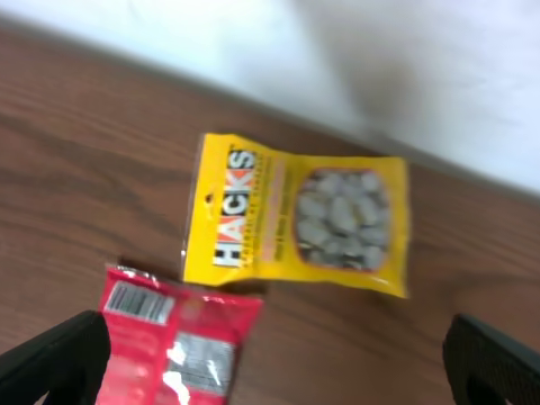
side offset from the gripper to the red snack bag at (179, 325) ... 0.062 m to the left
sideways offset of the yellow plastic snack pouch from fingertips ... 0.019 m to the right
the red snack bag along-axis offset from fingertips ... 0.110 m
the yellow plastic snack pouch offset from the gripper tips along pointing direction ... 0.167 m
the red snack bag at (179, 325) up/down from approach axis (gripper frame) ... 0.107 m down
